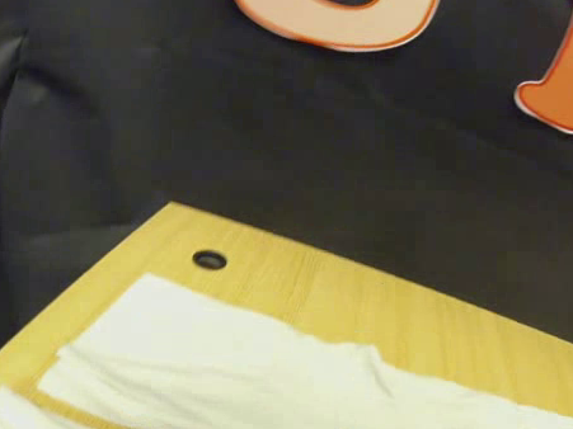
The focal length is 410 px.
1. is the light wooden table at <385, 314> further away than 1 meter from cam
No.
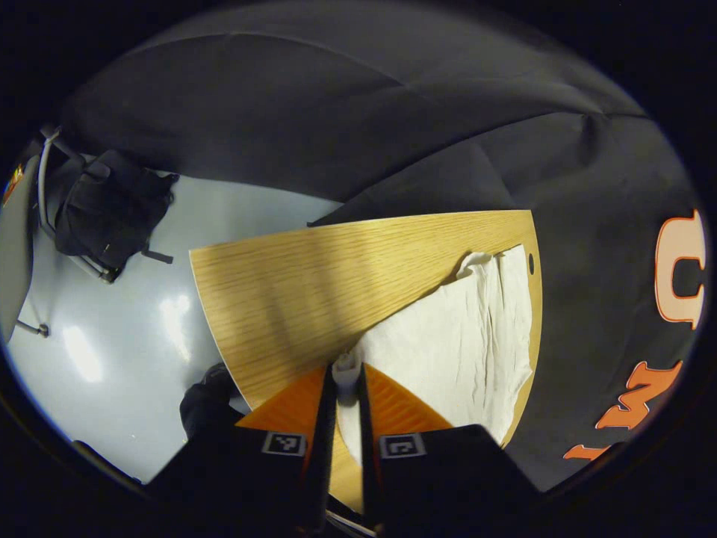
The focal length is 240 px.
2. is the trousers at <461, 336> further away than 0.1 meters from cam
Yes.
